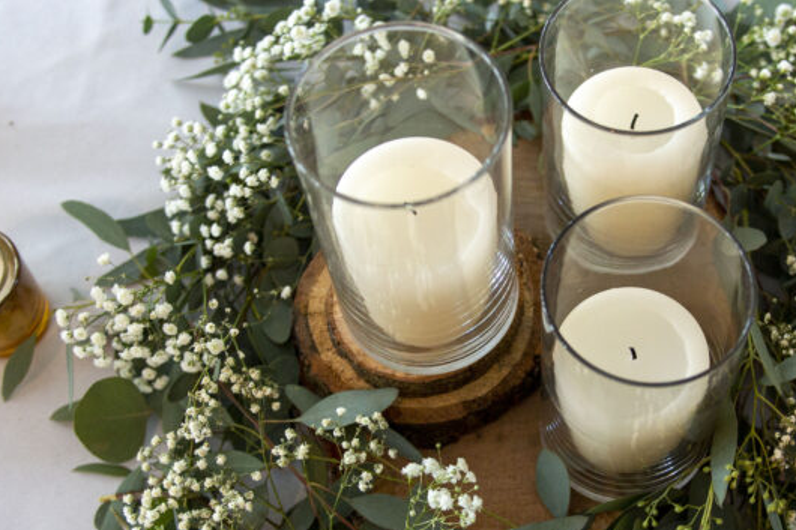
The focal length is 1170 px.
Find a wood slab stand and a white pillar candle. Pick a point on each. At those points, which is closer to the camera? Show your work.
Wood slab stand: at (433, 391), depth ≈ 51.7 cm
White pillar candle: at (418, 237), depth ≈ 44.8 cm
Compare the depths: 44.8 < 51.7
Answer: white pillar candle
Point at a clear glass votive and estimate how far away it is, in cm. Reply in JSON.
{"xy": [412, 191], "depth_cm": 46.7}
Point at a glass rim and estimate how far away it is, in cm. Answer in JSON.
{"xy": [430, 30], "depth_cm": 47.6}
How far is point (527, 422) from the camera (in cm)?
53.4
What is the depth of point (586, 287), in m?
0.496
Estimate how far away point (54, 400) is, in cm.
57.3
